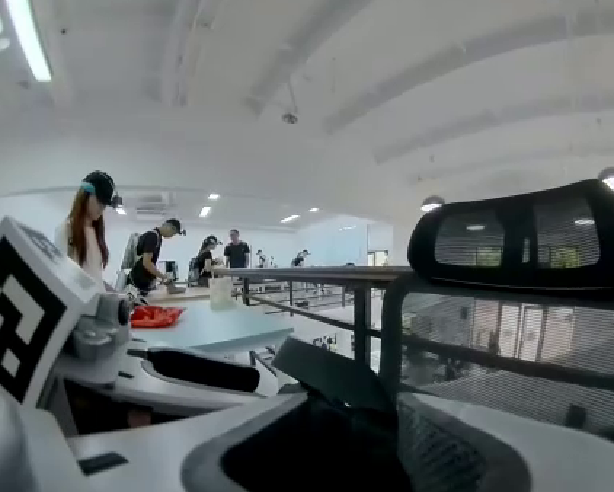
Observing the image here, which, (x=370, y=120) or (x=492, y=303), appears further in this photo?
(x=370, y=120)

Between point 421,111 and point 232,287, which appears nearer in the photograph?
point 232,287

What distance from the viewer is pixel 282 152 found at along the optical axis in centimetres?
393.9

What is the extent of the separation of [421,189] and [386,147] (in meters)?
1.358

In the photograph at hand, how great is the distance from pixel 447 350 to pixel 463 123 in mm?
4103

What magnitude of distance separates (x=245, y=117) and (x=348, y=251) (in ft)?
12.184

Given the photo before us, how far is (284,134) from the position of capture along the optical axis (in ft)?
12.370

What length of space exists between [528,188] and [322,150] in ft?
14.242

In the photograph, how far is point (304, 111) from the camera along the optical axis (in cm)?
346.3

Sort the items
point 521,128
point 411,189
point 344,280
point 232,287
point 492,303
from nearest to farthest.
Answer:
point 492,303
point 344,280
point 232,287
point 521,128
point 411,189

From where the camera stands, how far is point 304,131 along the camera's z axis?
385.4 cm

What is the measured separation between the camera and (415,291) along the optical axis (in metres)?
0.408

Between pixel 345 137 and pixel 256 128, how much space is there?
161.3 centimetres

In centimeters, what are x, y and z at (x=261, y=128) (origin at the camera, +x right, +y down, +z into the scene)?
(-78.7, -193.6, 357.8)

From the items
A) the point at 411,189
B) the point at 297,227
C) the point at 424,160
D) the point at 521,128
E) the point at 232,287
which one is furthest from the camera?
the point at 297,227

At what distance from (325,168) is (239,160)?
5.361ft

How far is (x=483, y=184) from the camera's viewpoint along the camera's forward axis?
12.250 ft

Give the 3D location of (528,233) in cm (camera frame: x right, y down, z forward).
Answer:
(33.2, -3.6, 23.6)

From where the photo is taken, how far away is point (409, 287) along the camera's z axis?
1.380ft

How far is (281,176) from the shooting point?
418.0 cm

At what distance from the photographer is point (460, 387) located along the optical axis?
0.894ft

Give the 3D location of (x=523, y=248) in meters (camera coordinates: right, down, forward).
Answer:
(0.323, -0.013, 0.239)

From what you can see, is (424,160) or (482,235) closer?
(482,235)
